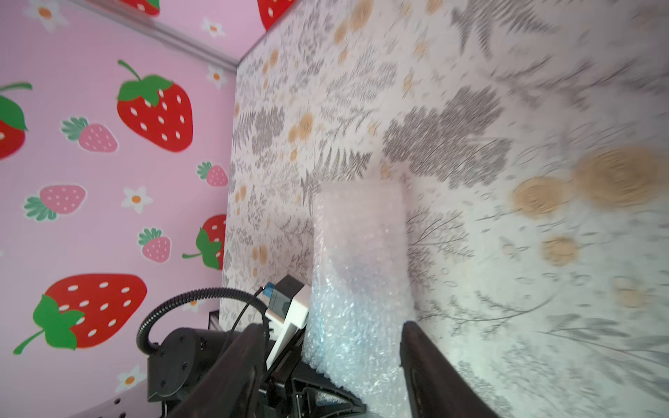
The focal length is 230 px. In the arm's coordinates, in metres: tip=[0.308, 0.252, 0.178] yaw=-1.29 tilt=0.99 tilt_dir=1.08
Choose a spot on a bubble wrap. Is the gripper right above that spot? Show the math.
Bubble wrap: at (361, 307)
Going straight down, the gripper lands at: (473, 288)
Gap right in the image ~ -0.061 m
Gap up in the image ~ -0.014 m
Image right, in the arm's axes = (cos(yaw), sin(yaw)) = (cos(-1.29), sin(-1.29)) = (0.277, -0.961)
Image up, in the arm's axes = (-sin(yaw), cos(yaw)) = (0.961, 0.277)
Move = gap right * image right + gap up * image up = -0.061 * (0.277, -0.961) + (-0.014) * (0.961, 0.277) = (-0.030, 0.055) m
Target = tip + move = (0.308, 0.252) + (-0.030, 0.055) = (0.278, 0.307) m
Length of the move = sqrt((-0.030)**2 + 0.055**2) = 0.063 m
Lined up (within 0.02 m)? 0.063 >= 0.02, so no
